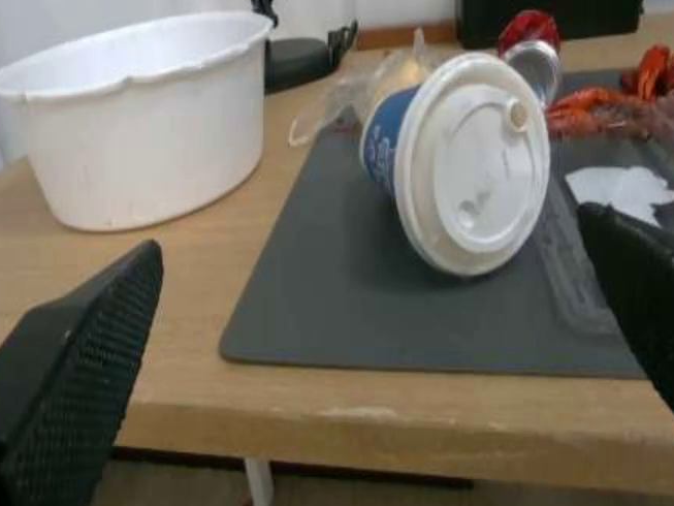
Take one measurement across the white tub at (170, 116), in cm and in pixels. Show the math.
Actual span ≈ 18.3 cm
Edges: (29, 154), (262, 92)
Apparent span = √((262 − 29)² + (154 − 92)²) = 241 px
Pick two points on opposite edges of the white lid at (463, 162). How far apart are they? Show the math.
Actual span ≈ 8.2 cm
Edges: (397, 152), (547, 176)
Apparent span = √((547 − 397)² + (176 − 152)²) = 152 px
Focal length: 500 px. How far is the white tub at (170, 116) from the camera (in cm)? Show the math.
Distance = focal length × actual span ÷ apparent span = 500 × 18.3 ÷ 241 = 38.0 cm
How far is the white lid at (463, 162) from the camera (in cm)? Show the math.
Distance = focal length × actual span ÷ apparent span = 500 × 8.2 ÷ 152 = 27.0 cm
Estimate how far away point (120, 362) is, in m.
0.10
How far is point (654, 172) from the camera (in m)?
0.33
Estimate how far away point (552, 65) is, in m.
0.42
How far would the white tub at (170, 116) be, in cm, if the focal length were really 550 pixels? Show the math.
Distance = focal length × actual span ÷ apparent span = 550 × 18.3 ÷ 241 = 41.8 cm
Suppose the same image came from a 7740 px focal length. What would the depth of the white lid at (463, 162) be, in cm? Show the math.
Distance = focal length × actual span ÷ apparent span = 7740 × 8.2 ÷ 152 = 417.6 cm
